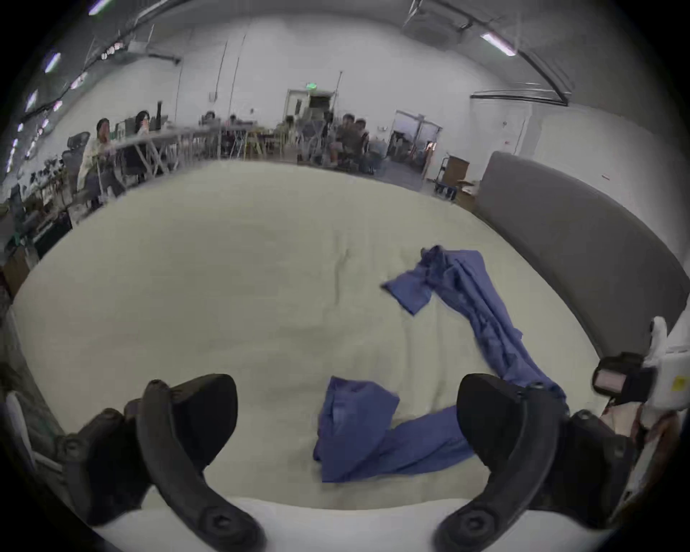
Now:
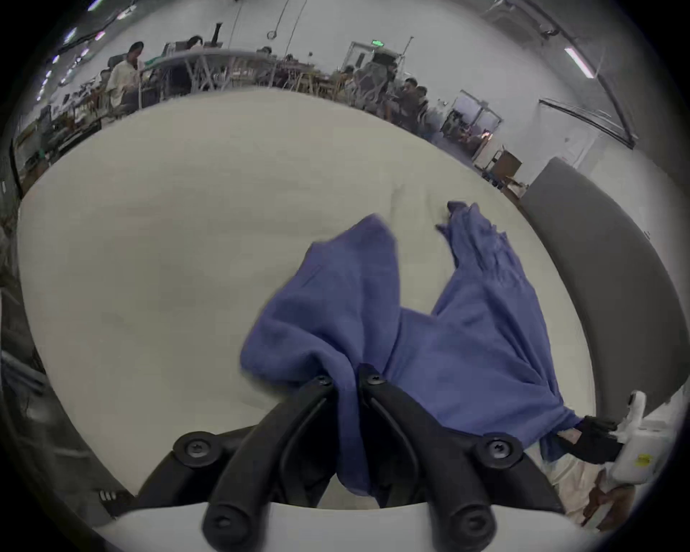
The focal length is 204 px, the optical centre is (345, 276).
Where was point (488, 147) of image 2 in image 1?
[434, 157]
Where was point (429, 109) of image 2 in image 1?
[371, 138]
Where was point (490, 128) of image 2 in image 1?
[432, 139]
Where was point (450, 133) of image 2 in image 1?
[396, 155]
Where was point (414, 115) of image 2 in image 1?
[359, 149]
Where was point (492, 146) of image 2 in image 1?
[437, 155]
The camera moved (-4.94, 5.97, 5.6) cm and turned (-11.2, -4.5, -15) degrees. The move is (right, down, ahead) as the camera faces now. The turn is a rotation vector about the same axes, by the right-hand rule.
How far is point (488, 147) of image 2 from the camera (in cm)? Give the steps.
Same point in image 1: (434, 157)
Lens distortion: too large to triangulate
Depth by eye ≈ 482.8 cm
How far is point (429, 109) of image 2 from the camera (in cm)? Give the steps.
Same point in image 1: (371, 138)
Lens distortion: too large to triangulate
Depth by eye ≈ 444.9 cm
